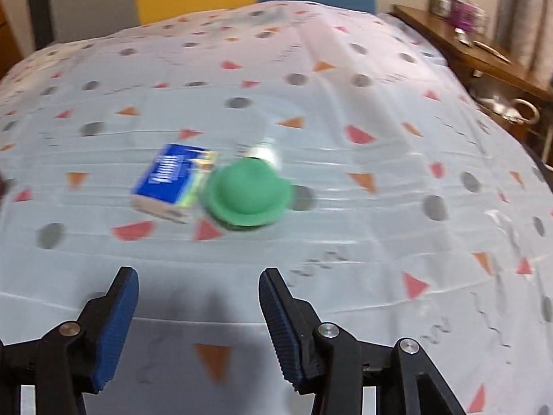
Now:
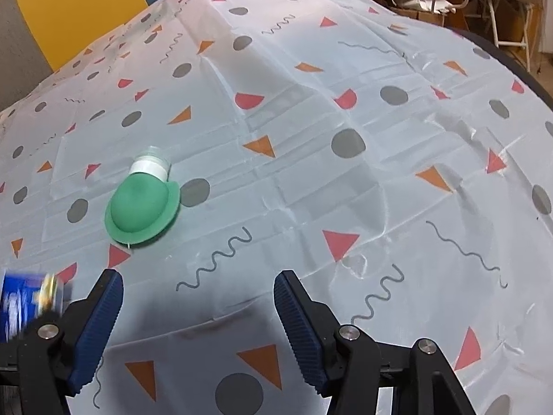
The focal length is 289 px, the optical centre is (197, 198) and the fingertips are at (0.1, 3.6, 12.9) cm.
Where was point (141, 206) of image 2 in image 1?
[257, 191]
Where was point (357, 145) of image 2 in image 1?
[443, 212]
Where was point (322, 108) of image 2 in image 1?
[418, 169]
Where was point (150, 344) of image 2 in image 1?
[232, 329]
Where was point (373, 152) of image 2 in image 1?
[450, 223]
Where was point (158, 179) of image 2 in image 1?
[274, 172]
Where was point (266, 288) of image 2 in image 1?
[351, 306]
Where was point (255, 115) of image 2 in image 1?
[363, 151]
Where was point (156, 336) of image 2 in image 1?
[242, 323]
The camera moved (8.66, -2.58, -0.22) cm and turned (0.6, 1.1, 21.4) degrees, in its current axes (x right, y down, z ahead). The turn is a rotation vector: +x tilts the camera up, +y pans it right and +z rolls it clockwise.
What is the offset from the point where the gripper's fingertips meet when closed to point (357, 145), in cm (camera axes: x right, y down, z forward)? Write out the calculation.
Match in image 1: (443, 212)
Lens distortion: too large to triangulate
Estimated depth: about 20.8 cm
Right of the camera: about 13.1 cm
Down from the camera: about -4.3 cm
Offset = (right, down, depth) - fingertips = (13.1, -4.3, 20.8) - (0.1, 3.6, 12.9) = (13.0, -7.9, 7.9) cm
Between the fingers? no
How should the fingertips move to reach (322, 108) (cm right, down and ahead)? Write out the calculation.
Match in image 1: (418, 169)
Lens distortion: too large to triangulate
Estimated depth: about 24.1 cm
Right of the camera: about 11.6 cm
Down from the camera: about -8.3 cm
Offset = (right, down, depth) - fingertips = (11.6, -8.3, 24.1) - (0.1, 3.6, 12.9) = (11.5, -11.9, 11.2) cm
Between the fingers? no
